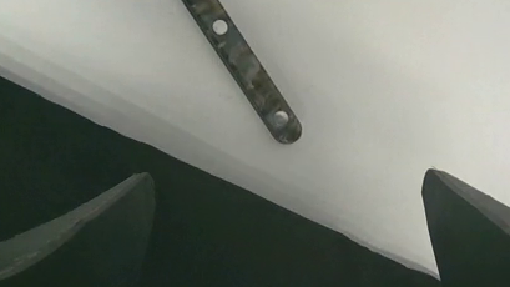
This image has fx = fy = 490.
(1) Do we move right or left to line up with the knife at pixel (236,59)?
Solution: left
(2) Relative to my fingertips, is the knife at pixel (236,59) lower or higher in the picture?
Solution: higher
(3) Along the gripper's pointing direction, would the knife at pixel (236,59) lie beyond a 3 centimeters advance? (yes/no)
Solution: yes
